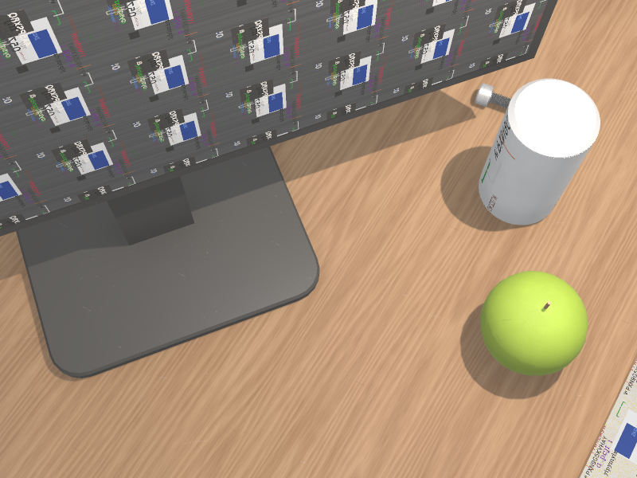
**Question:** Of point <333, 305> and the monitor seen at <187, 111>, which is a longer way from the camera?
**Answer:** Point <333, 305>.

**Question:** Could you estimate how far the can seen at <537, 150> is from the camera? No need to be exact.
**Answer:** About 23 inches.

**Question:** Tell me the distance between the camera and point <588, 168>. No need to be exact.
**Answer:** About 28 inches.

**Question:** Which object has the greater depth, the bolt seen at <490, 96> or point <533, 29>?
**Answer:** The bolt seen at <490, 96>.

**Question:** From where this photo was taken, how far away is point <510, 341>? No need to be exact.
**Answer:** About 23 inches.

**Question:** Which of point <174, 263> or point <282, 126> is the shorter distance from the camera?
**Answer:** Point <282, 126>.

**Question:** i need the depth for point <523, 274>
No need to be exact.
**Answer:** About 24 inches.

